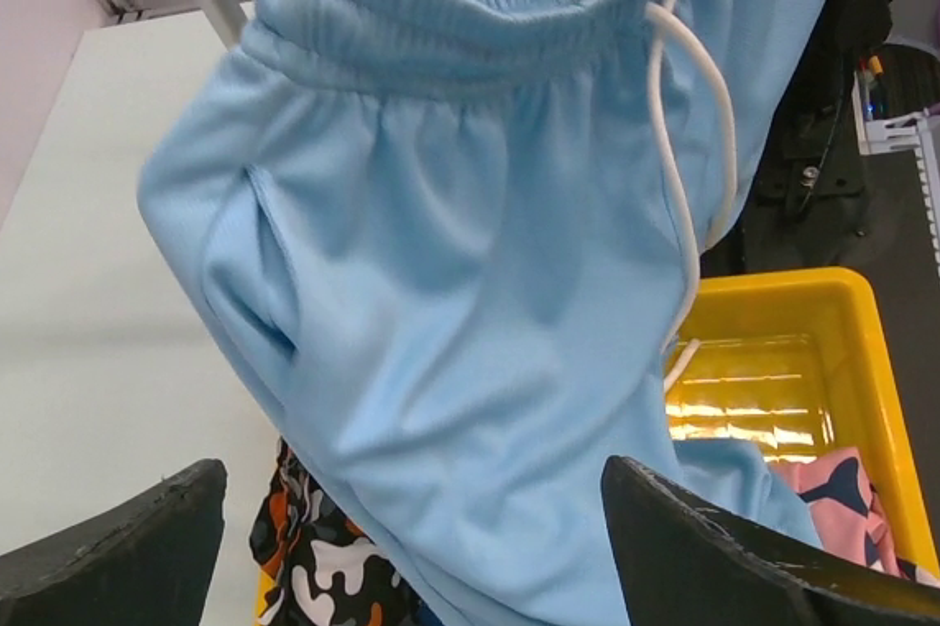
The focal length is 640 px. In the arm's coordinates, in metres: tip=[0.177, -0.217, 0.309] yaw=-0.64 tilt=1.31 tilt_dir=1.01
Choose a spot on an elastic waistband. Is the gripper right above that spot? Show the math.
Elastic waistband: pixel (424, 48)
Where the gripper would land: (504, 567)
Offset right in the picture ≈ -0.001 m
Offset up in the picture ≈ 0.165 m
Picture right, in the arm's axes = (cos(yaw), sin(yaw)) = (cos(-0.64), sin(-0.64)) = (0.802, -0.597)
Picture up, in the arm's axes = (-sin(yaw), cos(yaw)) = (0.597, 0.802)
Move = offset right × picture right + offset up × picture up = -0.001 × (0.802, -0.597) + 0.165 × (0.597, 0.802) = (0.098, 0.133) m
Target = tip + move = (0.177, -0.217) + (0.098, 0.133) = (0.275, -0.084) m
Distance to move = √(0.098² + 0.133²) = 0.165 m
Lined up (within 0.02 m)? 0.165 ≥ 0.02, so no
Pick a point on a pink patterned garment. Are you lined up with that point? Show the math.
Pink patterned garment: pixel (834, 483)
Where the gripper would land: (504, 567)
Offset right in the picture ≈ 0.160 m
Offset up in the picture ≈ 0.048 m
Picture right, in the arm's axes = (cos(yaw), sin(yaw)) = (cos(-0.64), sin(-0.64)) = (0.802, -0.597)
Picture up, in the arm's axes = (-sin(yaw), cos(yaw)) = (0.597, 0.802)
Move = offset right × picture right + offset up × picture up = 0.160 × (0.802, -0.597) + 0.048 × (0.597, 0.802) = (0.157, -0.057) m
Target = tip + move = (0.177, -0.217) + (0.157, -0.057) = (0.334, -0.274) m
Distance to move = √(0.157² + (-0.057)²) = 0.167 m
Lined up (within 0.02 m)? 0.167 ≥ 0.02, so no
